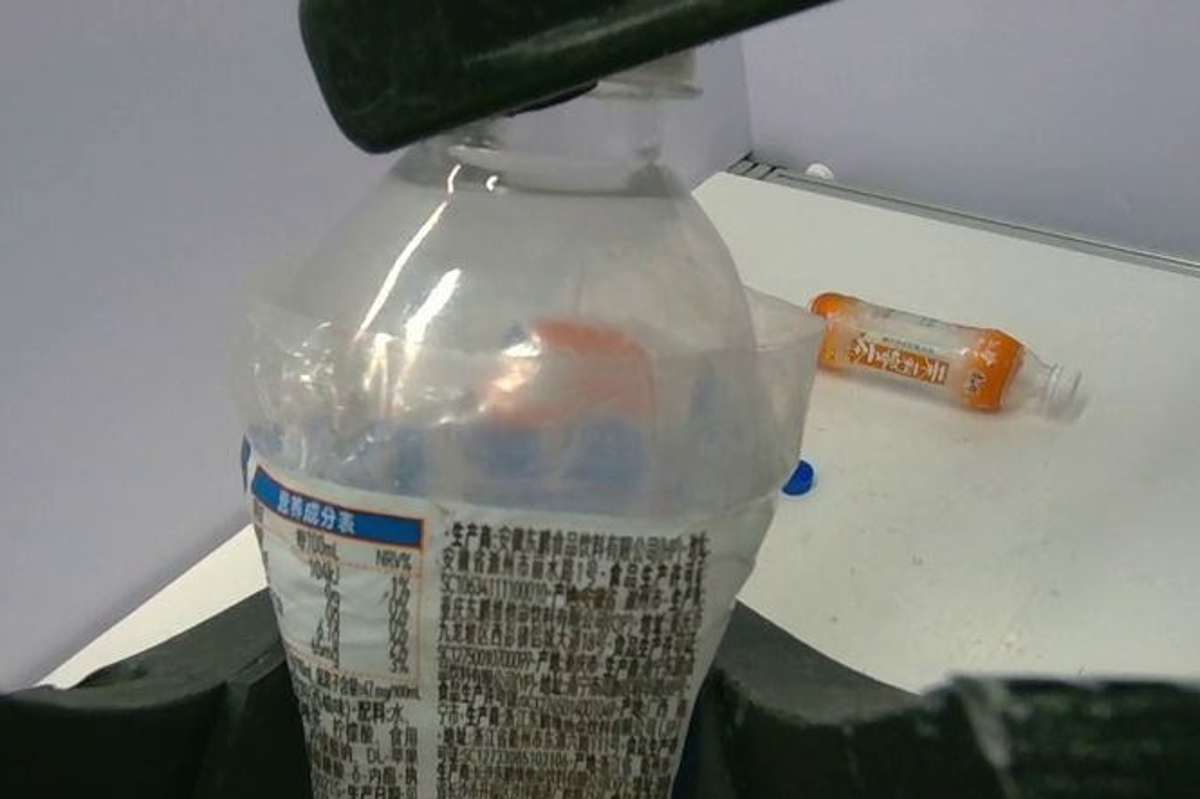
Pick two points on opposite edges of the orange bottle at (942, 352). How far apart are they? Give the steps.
True span ≈ 5.7 cm
Edge pixels: (934, 390), (950, 323)
Apparent span = √((950 - 934)² + (390 - 323)²) = 69 px
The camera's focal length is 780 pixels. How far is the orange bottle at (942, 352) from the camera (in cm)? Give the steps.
Distance from the camera = focal length · true span / apparent span = 780 · 5.7 / 69 = 64.4 cm
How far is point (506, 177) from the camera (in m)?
0.07
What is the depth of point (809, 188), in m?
0.98
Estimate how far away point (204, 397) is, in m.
0.73
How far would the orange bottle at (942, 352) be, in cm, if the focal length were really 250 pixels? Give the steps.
Distance from the camera = focal length · true span / apparent span = 250 · 5.7 / 69 = 20.7 cm
